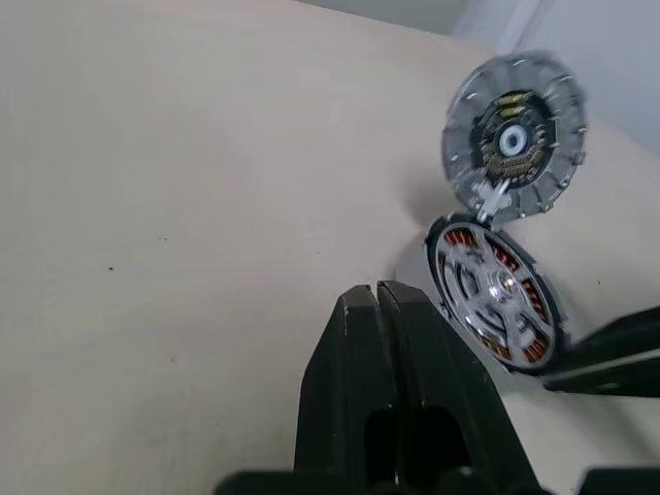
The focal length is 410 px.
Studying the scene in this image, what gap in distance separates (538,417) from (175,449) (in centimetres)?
15.7

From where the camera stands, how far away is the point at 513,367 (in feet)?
0.580

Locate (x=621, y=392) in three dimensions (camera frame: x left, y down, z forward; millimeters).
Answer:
(-120, 58, 167)

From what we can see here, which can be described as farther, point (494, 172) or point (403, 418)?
point (494, 172)

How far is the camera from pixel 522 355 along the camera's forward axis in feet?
0.597

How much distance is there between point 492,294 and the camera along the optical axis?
201 millimetres

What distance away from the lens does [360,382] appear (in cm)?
6.4

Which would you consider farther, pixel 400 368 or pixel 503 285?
pixel 503 285

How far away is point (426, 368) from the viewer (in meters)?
0.065

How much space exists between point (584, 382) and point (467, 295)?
2.34 inches

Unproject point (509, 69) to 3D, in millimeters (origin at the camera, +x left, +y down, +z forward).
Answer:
(-91, -93, 205)

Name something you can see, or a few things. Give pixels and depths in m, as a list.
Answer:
- lid (514, 137): 0.215 m

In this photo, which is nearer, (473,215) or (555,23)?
(473,215)

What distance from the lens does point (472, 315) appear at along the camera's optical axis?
18.9 cm

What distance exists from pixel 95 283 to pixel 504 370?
0.175 m

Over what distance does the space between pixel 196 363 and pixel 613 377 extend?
0.544 feet

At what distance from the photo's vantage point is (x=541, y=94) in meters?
0.205

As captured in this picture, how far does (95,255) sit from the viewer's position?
0.542ft
